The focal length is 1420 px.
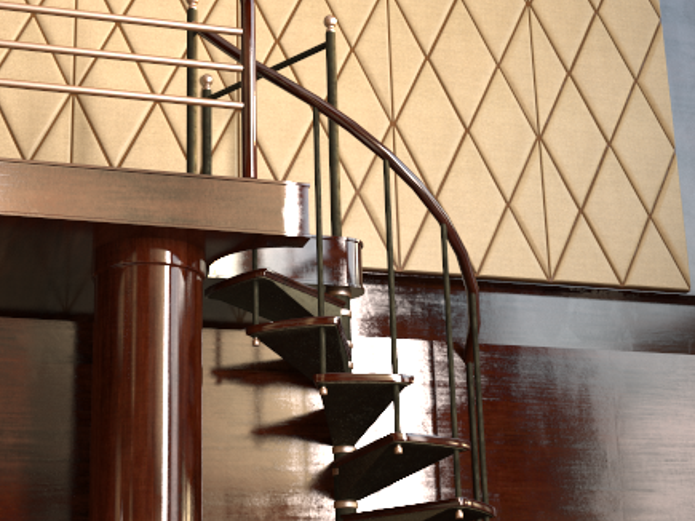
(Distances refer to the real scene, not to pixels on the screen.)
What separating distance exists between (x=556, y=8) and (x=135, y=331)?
106 inches

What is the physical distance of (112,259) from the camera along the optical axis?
394 centimetres

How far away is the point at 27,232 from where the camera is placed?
12.7ft

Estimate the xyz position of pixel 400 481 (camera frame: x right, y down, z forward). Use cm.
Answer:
(16, 68, 436)

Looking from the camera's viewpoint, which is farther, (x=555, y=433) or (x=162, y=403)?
(x=555, y=433)

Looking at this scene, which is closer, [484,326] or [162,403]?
[162,403]

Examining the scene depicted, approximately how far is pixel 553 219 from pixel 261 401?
5.52ft

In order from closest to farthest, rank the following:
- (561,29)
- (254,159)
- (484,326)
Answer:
(254,159) < (484,326) < (561,29)

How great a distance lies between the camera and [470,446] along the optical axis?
4465 mm

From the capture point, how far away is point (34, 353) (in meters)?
4.14

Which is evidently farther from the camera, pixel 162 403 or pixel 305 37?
pixel 305 37

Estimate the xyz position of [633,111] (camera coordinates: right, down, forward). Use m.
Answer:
(1.15, -0.60, 5.75)

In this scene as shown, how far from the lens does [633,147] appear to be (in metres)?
5.69

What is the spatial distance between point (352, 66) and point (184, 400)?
1979mm

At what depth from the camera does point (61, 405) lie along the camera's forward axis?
4.12 meters

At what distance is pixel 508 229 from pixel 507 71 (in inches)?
26.3

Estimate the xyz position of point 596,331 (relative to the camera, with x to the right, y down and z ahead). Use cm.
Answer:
(96, 27, 549)

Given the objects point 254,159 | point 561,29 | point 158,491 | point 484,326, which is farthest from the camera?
point 561,29

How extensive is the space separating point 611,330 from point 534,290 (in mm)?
342

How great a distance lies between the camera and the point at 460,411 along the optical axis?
4491 millimetres

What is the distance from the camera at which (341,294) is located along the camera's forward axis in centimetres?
447

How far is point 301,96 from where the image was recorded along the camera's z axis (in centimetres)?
425

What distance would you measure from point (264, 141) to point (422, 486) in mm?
1507
